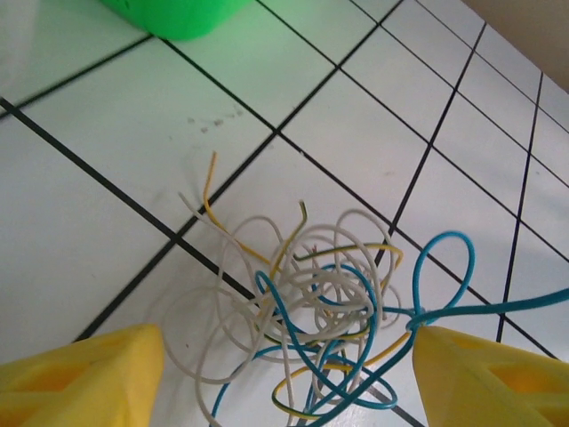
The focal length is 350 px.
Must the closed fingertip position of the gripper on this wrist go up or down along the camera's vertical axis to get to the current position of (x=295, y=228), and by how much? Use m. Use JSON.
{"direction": "up", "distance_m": 0.027}

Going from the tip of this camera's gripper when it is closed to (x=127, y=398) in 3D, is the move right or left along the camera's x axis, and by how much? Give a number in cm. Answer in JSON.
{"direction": "left", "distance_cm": 3.4}

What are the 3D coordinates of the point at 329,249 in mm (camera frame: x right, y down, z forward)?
(25, 18, 188)

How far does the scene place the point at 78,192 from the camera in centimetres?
16.5

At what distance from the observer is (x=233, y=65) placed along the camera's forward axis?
240 millimetres

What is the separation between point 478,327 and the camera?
0.229 m

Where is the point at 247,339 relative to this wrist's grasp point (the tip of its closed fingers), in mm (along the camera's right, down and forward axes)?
(-18, 25, 74)

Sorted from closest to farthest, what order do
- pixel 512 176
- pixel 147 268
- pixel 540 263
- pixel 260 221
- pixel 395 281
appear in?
1. pixel 147 268
2. pixel 260 221
3. pixel 395 281
4. pixel 540 263
5. pixel 512 176

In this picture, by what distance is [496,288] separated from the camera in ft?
0.824

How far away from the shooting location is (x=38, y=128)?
17.0cm

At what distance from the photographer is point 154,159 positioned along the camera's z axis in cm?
18.8

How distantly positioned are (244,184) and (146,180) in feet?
0.174

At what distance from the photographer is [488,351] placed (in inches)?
2.97

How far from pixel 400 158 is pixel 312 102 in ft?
0.263

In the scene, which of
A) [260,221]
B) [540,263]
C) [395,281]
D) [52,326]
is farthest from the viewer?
[540,263]

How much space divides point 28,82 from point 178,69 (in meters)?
0.080

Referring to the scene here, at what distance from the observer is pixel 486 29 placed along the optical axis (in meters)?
0.447

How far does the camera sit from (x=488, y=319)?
0.771 ft

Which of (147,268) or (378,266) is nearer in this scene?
(147,268)

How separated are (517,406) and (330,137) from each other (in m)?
0.210

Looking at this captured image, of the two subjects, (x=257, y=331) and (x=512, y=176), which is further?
(x=512, y=176)

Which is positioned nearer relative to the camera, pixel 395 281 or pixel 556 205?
pixel 395 281

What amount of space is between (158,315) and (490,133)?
0.339 metres

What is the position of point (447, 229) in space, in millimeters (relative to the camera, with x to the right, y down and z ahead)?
(121, 10, 257)

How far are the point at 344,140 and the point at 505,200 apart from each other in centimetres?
16.1

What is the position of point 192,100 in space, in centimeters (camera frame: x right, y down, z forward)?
(-5.5, -7.0, 21.4)

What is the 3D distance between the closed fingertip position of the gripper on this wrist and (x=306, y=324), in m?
0.092
